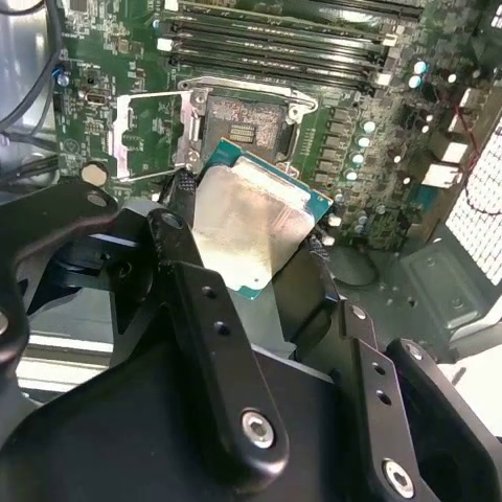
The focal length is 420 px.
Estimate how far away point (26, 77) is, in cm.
31.0
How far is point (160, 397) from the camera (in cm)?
6.7
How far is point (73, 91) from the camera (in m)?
0.30
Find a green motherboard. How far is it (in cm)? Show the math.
Location: (337, 89)
Endpoints: (56, 124), (447, 124)
Apparent size = 447 - 56 = 391 px
Actual size: about 29.2 cm
Distance from the camera = focal length * actual size / apparent size = 420 * 29.2 / 391 = 31.4 cm
